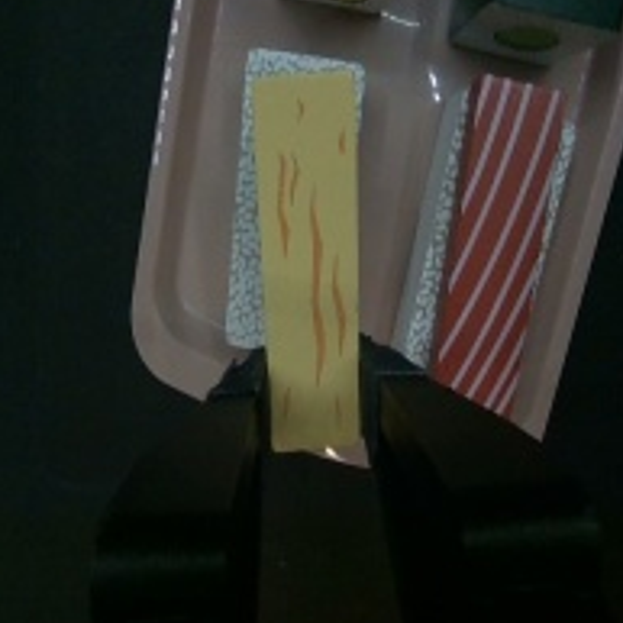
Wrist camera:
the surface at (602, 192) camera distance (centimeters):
13.6
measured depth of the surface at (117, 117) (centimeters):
14.4
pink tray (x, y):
(198, 188)
